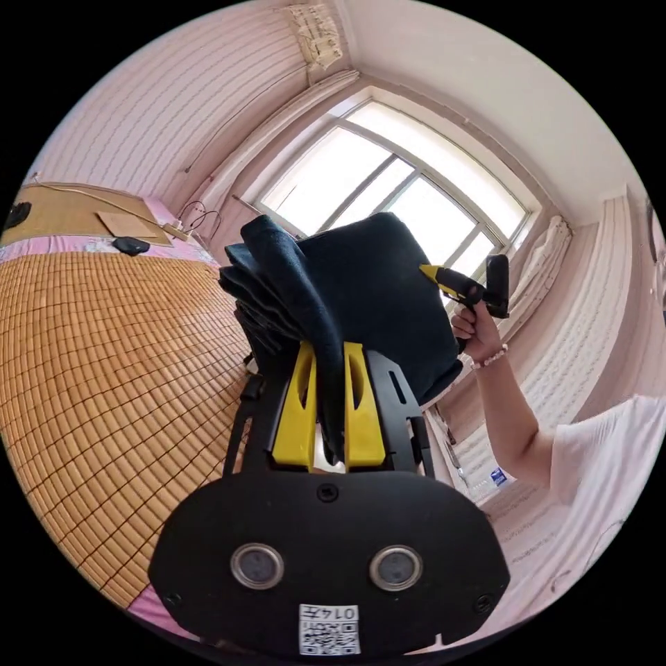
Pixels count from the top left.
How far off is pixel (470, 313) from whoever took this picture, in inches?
10.3 inches
